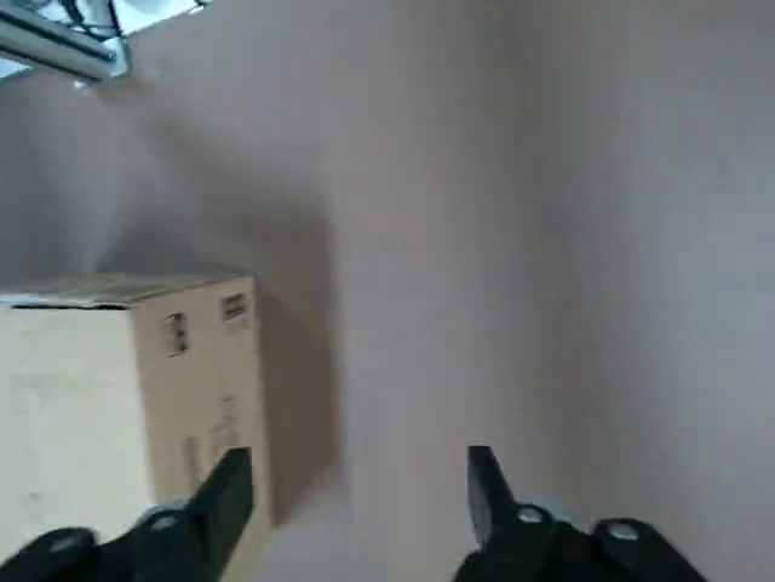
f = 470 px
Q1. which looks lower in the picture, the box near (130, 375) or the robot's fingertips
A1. the robot's fingertips

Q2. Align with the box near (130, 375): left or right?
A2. left

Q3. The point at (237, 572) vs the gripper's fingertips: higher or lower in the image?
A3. lower

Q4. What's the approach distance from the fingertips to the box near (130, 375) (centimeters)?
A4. 22.1

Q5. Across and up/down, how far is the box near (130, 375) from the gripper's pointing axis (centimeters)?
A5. left: 20.4 and down: 3.8

